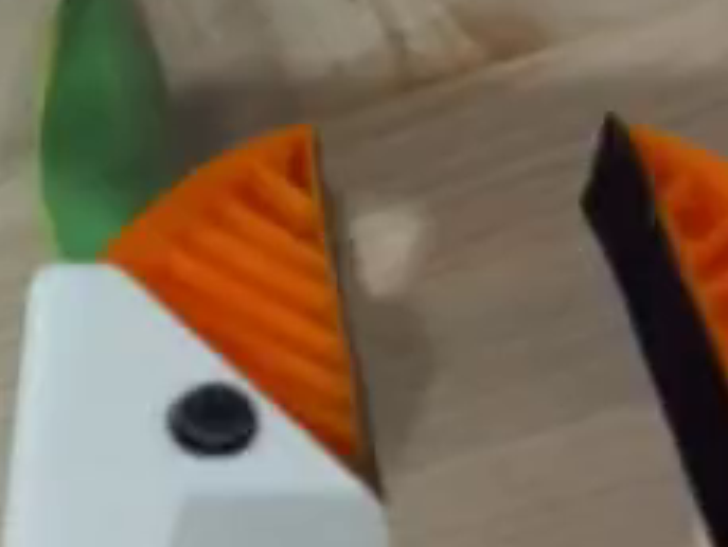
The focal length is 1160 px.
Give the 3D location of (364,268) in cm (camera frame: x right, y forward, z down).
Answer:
(0.0, 23.0, -0.1)

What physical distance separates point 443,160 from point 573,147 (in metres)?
0.024

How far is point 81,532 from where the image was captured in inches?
4.02

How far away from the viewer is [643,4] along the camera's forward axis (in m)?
0.205

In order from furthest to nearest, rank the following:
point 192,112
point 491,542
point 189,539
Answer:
1. point 491,542
2. point 192,112
3. point 189,539

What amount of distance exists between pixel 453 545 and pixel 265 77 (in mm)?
130

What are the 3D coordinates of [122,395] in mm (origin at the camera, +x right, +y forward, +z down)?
(-24, 116, 12)

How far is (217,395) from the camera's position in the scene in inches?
4.63

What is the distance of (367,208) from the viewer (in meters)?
0.221

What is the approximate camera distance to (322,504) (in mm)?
107

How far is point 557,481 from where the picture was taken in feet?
0.897

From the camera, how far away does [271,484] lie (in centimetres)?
10.9

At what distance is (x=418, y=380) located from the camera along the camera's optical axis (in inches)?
9.80

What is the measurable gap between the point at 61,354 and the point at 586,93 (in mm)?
125

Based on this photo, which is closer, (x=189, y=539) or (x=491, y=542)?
(x=189, y=539)

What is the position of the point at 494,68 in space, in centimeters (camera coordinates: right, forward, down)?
(2.2, 20.8, -3.6)

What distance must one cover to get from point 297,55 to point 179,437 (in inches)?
4.03

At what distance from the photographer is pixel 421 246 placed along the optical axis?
0.751ft

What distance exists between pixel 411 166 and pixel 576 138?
0.030 m

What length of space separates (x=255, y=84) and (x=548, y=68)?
0.169ft

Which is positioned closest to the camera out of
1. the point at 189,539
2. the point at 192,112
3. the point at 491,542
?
the point at 189,539
